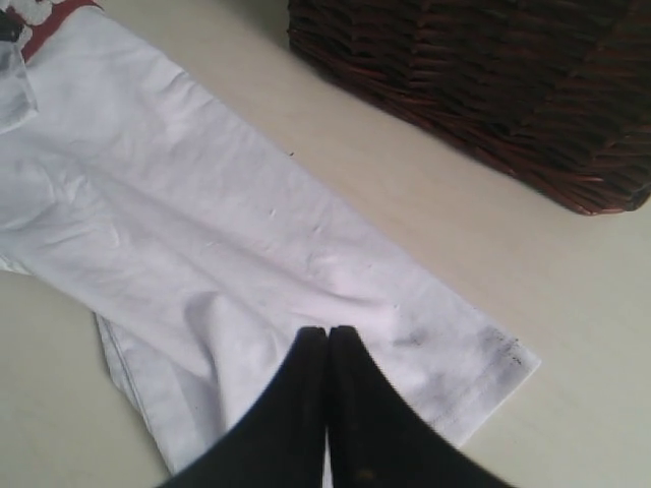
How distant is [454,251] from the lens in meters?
0.354

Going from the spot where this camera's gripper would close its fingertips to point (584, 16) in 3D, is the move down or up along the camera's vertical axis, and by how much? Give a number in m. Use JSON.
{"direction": "up", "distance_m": 0.126}

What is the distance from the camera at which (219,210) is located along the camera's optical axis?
35.5cm

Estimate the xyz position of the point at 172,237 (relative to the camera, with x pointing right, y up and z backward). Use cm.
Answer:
(-10.5, -0.9, -34.8)

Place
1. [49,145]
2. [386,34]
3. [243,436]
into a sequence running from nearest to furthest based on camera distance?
[243,436] < [386,34] < [49,145]

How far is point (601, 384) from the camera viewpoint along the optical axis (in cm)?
32.8

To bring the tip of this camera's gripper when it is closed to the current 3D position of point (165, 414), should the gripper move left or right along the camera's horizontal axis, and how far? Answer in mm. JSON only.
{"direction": "left", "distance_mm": 100}

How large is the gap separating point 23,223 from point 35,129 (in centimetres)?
7.2

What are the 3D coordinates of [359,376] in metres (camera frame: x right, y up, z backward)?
(0.007, -0.028, -0.091)

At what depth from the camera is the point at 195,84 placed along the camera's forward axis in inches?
15.27

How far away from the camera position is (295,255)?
34.8 centimetres

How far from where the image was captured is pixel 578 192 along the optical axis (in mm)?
349

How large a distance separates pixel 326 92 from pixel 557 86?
0.578 ft

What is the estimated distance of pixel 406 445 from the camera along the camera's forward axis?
70 mm

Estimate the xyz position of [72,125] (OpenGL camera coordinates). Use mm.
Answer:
(-185, 74, -374)

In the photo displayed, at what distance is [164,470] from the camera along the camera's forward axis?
0.306 m

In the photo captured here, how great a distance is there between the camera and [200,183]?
0.362 m

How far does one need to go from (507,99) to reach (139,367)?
0.283m

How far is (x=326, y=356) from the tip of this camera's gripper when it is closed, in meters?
0.022

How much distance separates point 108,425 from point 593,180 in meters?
0.347

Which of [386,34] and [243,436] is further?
[386,34]

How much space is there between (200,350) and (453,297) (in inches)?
6.72

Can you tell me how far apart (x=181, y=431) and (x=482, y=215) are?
24.8cm

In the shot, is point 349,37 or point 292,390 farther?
point 349,37

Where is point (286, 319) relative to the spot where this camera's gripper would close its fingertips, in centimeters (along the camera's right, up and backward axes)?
(-2.6, -2.9, -20.9)

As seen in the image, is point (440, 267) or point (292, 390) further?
point (440, 267)

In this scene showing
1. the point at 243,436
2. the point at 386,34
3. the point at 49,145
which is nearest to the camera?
the point at 243,436
